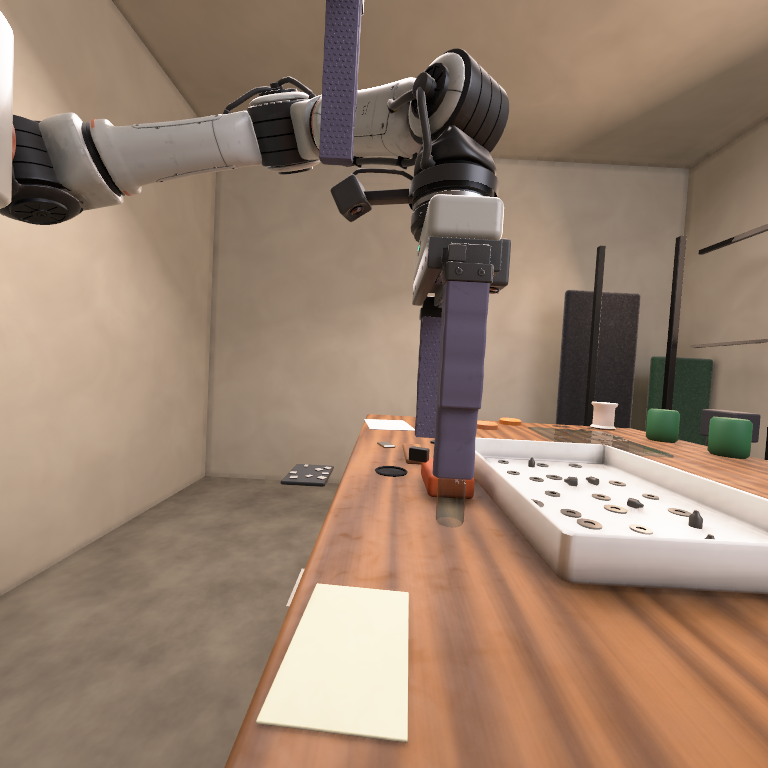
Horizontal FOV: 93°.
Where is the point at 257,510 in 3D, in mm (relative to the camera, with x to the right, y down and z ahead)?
(-849, 849, 2418)

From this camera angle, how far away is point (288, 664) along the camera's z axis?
255 mm

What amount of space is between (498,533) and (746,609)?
0.794ft

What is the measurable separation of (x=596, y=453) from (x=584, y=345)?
6.563 ft

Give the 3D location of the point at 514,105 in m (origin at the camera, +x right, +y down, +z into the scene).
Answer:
(0.863, -1.843, 2.385)

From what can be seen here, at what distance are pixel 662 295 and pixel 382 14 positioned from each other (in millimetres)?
2851

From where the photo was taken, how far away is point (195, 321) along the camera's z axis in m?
2.790

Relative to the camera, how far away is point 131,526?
209.2 cm

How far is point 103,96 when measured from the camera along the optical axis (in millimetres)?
1809

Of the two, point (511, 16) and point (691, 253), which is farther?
point (691, 253)

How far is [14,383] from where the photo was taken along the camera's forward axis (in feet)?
4.757

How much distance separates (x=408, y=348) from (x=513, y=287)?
1012 mm

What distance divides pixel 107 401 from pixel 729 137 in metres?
4.420

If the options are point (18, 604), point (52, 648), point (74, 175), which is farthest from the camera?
point (18, 604)

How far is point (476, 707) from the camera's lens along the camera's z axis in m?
0.232

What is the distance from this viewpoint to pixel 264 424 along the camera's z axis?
3.060 meters

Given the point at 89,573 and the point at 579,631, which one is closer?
the point at 579,631

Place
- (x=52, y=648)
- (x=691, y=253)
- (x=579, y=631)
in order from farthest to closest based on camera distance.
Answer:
(x=691, y=253)
(x=52, y=648)
(x=579, y=631)

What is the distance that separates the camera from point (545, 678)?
0.257 m

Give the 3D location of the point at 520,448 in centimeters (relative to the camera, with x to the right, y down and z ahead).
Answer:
(34.6, 16.4, 91.5)

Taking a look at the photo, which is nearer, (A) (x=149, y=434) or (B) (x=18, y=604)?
(B) (x=18, y=604)

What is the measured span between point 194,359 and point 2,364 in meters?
1.410

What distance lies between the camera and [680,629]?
317mm
